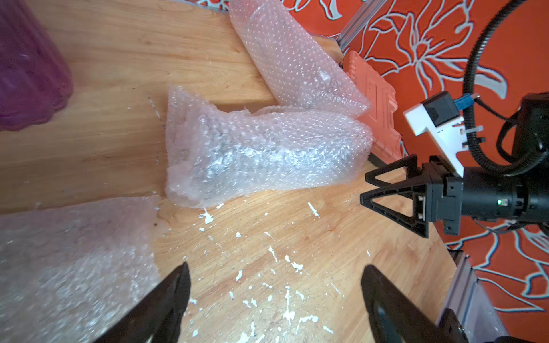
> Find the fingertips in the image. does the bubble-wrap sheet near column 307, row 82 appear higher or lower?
higher
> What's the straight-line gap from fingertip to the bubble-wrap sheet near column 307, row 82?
approximately 0.279m
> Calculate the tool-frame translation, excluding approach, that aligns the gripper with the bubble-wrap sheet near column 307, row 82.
right 0.048m, then up 0.060m
